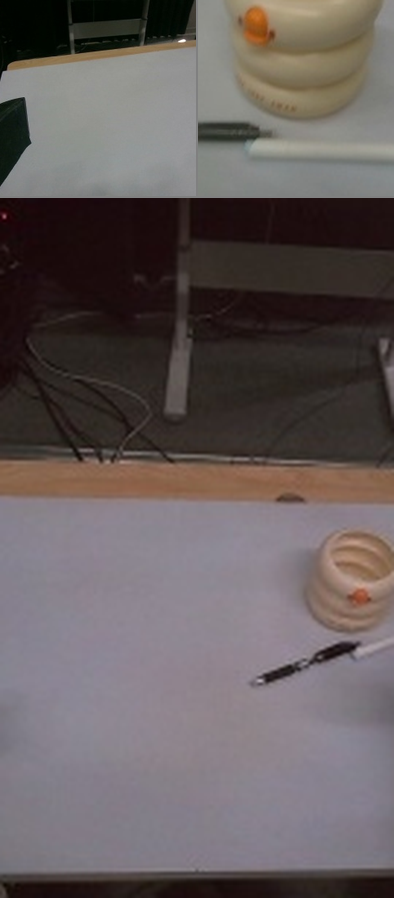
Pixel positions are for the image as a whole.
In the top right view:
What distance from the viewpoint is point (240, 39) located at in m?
0.222

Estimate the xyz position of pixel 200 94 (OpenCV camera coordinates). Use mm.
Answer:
(-75, -3, 274)

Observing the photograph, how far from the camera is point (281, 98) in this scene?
0.240m

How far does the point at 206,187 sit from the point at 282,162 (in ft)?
0.167

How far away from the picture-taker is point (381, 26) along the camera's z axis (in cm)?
33.3

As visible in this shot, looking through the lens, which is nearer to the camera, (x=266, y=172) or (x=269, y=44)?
(x=269, y=44)

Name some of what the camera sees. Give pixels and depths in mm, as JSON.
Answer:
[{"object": "small orange knob", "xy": [255, 25], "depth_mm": 193}]

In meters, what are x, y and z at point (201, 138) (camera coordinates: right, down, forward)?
(-0.065, 0.027, 0.244)

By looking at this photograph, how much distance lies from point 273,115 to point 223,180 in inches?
2.37

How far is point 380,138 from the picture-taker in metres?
0.253

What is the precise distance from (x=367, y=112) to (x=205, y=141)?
0.391ft

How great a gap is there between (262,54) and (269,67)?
0.034ft

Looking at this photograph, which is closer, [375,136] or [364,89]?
[375,136]

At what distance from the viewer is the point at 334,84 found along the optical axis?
0.239 m

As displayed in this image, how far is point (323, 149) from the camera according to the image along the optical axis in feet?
0.772

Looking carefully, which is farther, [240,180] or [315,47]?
[240,180]

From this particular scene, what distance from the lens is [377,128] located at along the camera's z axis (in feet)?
0.848

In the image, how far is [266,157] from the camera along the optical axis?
23.6cm
